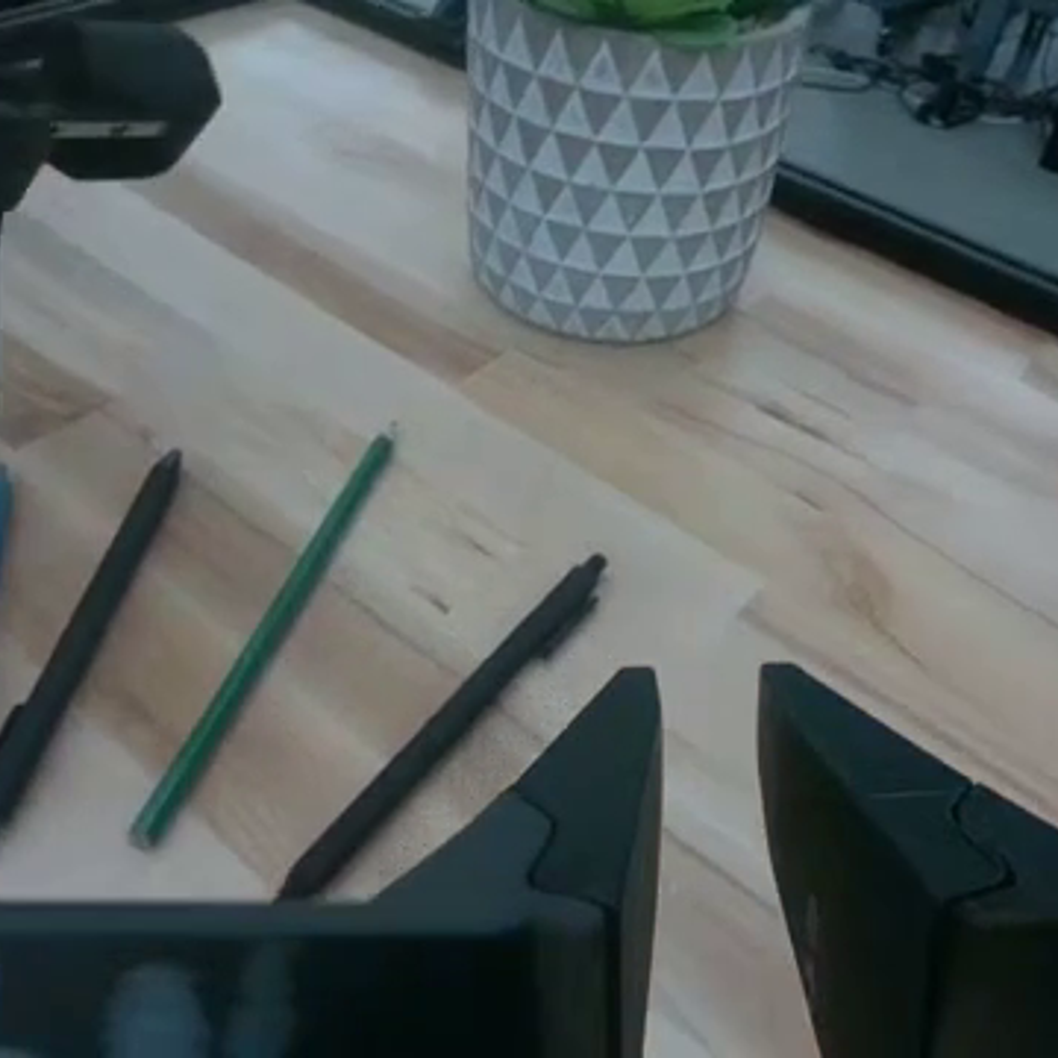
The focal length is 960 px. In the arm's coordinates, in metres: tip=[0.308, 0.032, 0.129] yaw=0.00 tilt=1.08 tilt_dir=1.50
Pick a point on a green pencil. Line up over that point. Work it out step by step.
Green pencil: at (186, 768)
Going straight down, the gripper lands at: (581, 1034)
Error right in the image ~ -0.110 m
Error up in the image ~ 0.063 m
Image right, in the arm's axes = (cos(yaw), sin(yaw)) = (cos(0.00), sin(0.00)) = (1.000, 0.000)
Image up, in the arm's axes = (-sin(yaw), cos(yaw)) = (0.000, 1.000)
Move = error right * image right + error up * image up = -0.110 * (1.000, 0.000) + 0.063 * (0.000, 1.000) = (-0.110, 0.063) m
New position = tip + move = (0.308, 0.032) + (-0.110, 0.063) = (0.198, 0.095) m
Length of the move = sqrt((-0.110)**2 + 0.063**2) = 0.127 m
Lined up already (within 0.02 m)? 0.127 >= 0.02, so no
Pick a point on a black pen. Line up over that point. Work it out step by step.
Black pen: at (4, 777)
Going straight down, the gripper lands at: (581, 1034)
Error right in the image ~ -0.154 m
Error up in the image ~ 0.056 m
Image right, in the arm's axes = (cos(yaw), sin(yaw)) = (cos(0.00), sin(0.00)) = (1.000, 0.000)
Image up, in the arm's axes = (-sin(yaw), cos(yaw)) = (0.000, 1.000)
Move = error right * image right + error up * image up = -0.154 * (1.000, 0.000) + 0.056 * (0.000, 1.000) = (-0.154, 0.056) m
New position = tip + move = (0.308, 0.032) + (-0.154, 0.056) = (0.154, 0.088) m
Length of the move = sqrt((-0.154)**2 + 0.056**2) = 0.164 m
Lined up already (within 0.02 m)? 0.164 >= 0.02, so no
